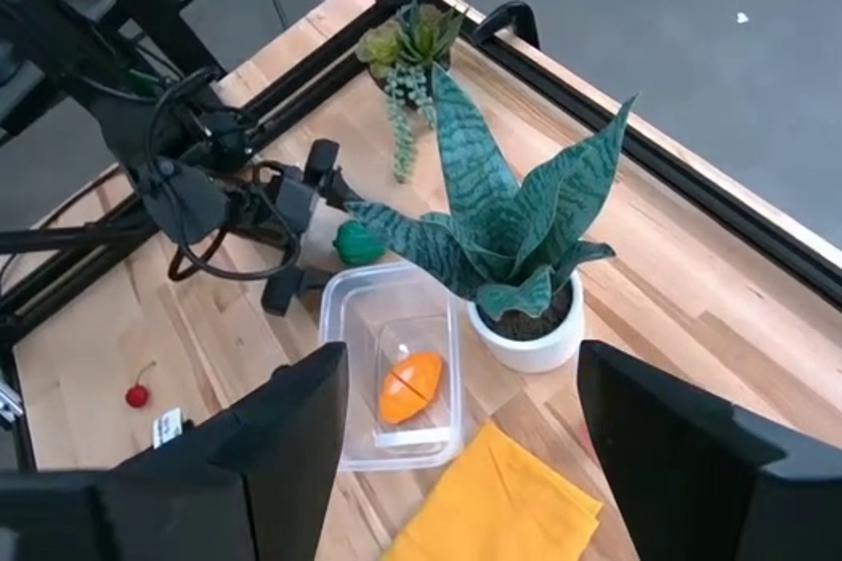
Operator: Which is the closer of the orange toy fruit at <412, 379> and the green plant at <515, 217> to the gripper's fingertips?
Robot: the green plant
Operator: In the image, to move the white pot at <536, 355> to the green plant, is the direction down or up?
Robot: up
Operator: Name the horizontal direction in the image that the white pot at <536, 355> should be moved to align with the gripper.
Robot: left
Operator: Is a 51 cm forward movement of the gripper going to overshoot the white pot at <536, 355> with the fingertips? (Y/N)
Robot: Y
